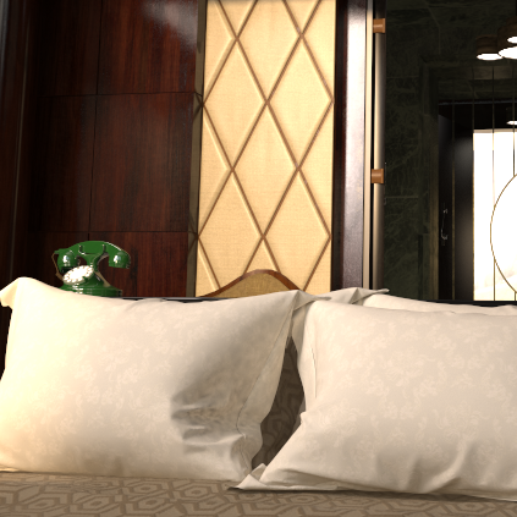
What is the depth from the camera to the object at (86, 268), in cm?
252.6
